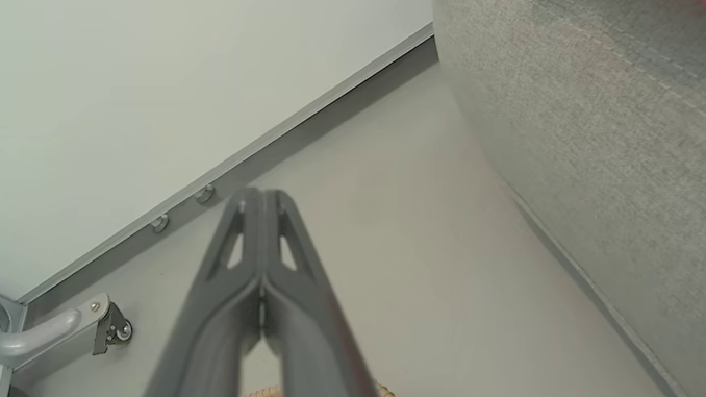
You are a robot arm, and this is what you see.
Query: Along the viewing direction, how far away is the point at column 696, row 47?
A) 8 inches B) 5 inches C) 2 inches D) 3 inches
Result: A)
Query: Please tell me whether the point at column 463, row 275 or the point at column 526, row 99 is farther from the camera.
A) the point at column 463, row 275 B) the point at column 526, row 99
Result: A)
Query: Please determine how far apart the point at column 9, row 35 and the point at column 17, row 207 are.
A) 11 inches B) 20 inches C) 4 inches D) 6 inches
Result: A)
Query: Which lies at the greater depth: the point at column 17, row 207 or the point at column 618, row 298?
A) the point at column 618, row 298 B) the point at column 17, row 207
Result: B)
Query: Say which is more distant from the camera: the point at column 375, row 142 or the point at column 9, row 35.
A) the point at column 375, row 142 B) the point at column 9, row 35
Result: A)
